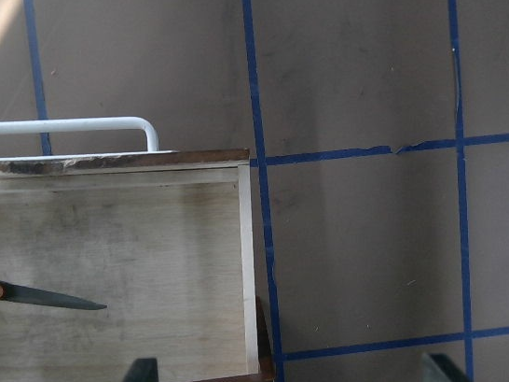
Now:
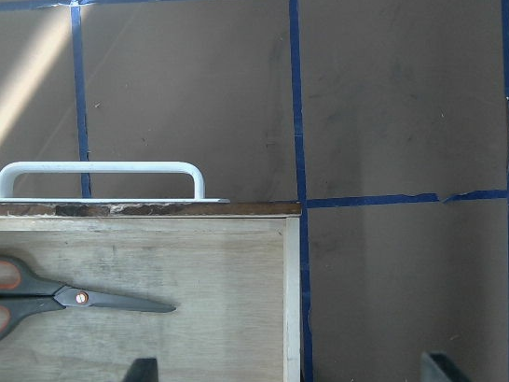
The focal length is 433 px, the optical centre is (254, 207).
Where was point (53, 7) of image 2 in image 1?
out of view
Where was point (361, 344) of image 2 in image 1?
[324, 293]
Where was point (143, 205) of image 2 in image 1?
[95, 158]
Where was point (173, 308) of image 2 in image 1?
[136, 262]
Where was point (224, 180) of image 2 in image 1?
[184, 141]
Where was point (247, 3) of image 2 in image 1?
out of view
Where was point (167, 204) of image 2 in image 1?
[119, 156]
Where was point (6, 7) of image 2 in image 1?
out of view
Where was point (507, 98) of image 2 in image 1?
[453, 49]
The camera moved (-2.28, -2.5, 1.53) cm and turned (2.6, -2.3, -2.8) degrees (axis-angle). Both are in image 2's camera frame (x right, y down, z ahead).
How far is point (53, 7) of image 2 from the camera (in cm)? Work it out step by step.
Match in image 1: out of view, so can't triangulate
Depth by eye ~ 46.7 cm
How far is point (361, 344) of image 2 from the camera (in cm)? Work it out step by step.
Match in image 1: (324, 293)
Lens distortion: small
Without the rotation = (324, 293) rotated by (-2.6, 2.3, 2.8) degrees = (338, 318)
Disparity in y = 318 - 344 = -26 px
Pixels from centre = 318 - 207 = 111 px
Depth = (focal length * move down - pixels from centre * move ahead) / disparity = (433 * (-2.5) - 111 * 1.53) / (-26) = (-1082.5 - 169.83) / (-26) = -1252.33 / (-26) = 48.2 cm
